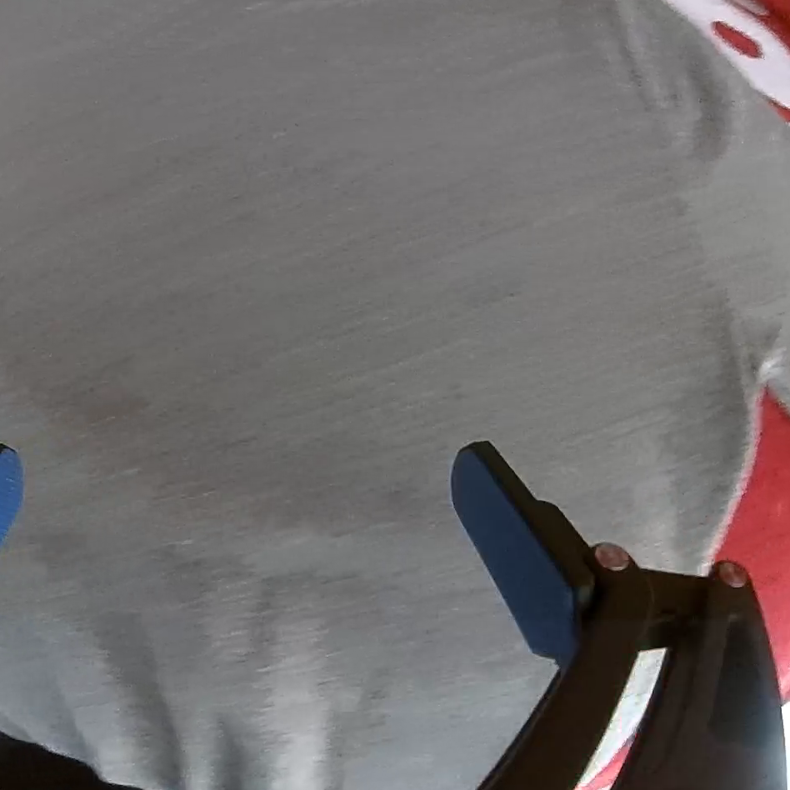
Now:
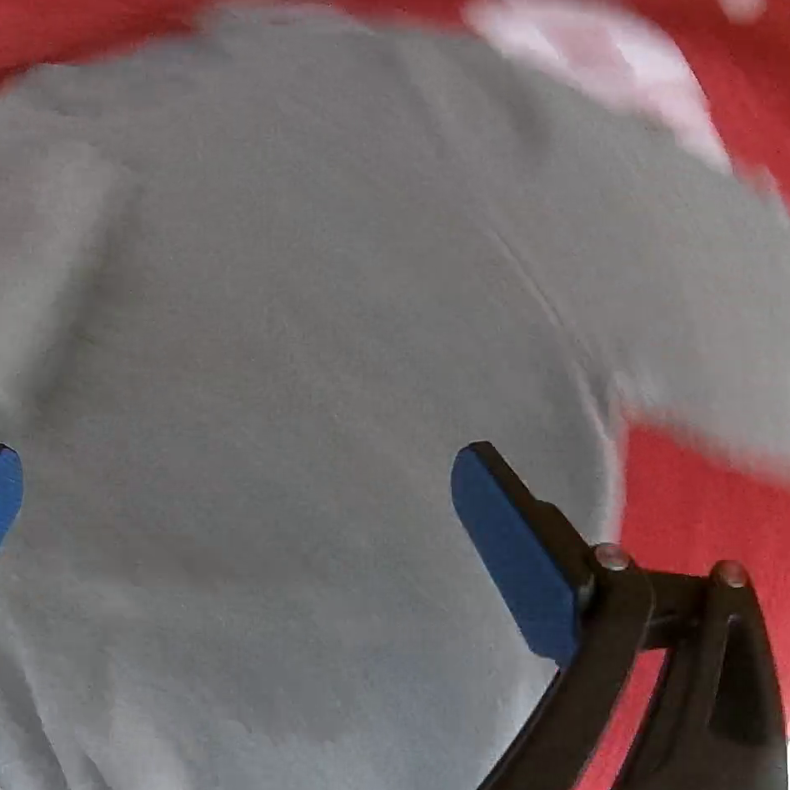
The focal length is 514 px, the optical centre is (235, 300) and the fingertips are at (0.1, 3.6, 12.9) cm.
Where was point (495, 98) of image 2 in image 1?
[688, 77]
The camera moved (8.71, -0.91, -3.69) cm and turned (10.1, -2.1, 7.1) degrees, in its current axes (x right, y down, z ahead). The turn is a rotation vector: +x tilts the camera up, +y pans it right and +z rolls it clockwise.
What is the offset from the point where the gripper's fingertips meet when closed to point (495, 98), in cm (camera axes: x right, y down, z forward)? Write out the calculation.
Same point in image 1: (688, 77)
Lens distortion: too large to triangulate
Depth by eye: about 20.2 cm
Right of the camera: about 12.0 cm
Down from the camera: about -9.3 cm
From the fingertips = (right, down, depth) - fingertips = (12.0, -9.3, 20.2) - (0.1, 3.6, 12.9) = (11.9, -12.9, 7.3) cm
Between the fingers? no
